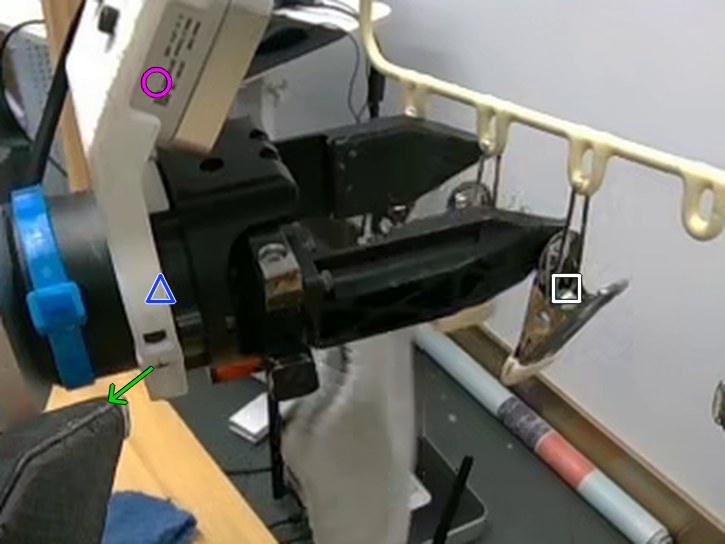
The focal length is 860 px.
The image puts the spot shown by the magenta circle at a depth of 179 mm.
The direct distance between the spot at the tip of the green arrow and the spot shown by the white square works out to 156 mm.
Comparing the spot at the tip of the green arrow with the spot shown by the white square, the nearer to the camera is the spot at the tip of the green arrow.
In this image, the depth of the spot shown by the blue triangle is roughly 198 mm.
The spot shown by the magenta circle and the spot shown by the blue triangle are 47 mm apart.
